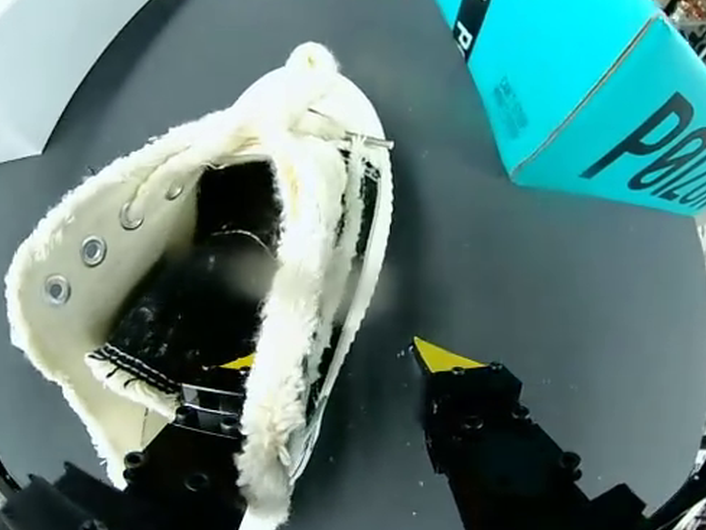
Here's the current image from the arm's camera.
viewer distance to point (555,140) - 13.5 cm.
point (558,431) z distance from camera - 14.4 cm.
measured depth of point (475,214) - 17.5 cm.
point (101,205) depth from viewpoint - 6.6 cm.
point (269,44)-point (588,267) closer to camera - Point (588,267).
